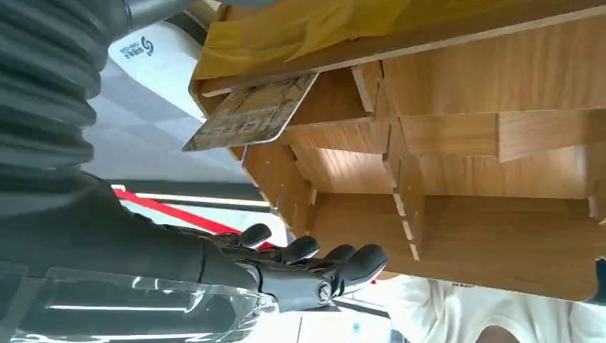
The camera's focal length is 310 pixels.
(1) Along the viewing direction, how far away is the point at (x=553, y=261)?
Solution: 7.5 inches
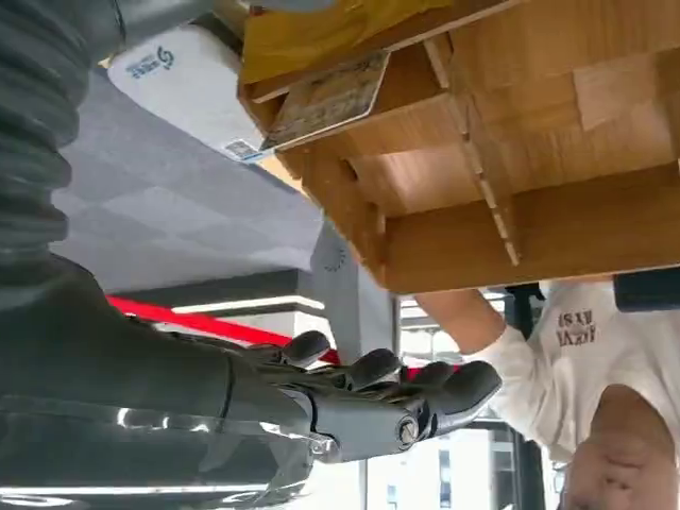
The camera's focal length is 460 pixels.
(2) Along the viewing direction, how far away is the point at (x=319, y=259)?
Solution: 63.0 inches
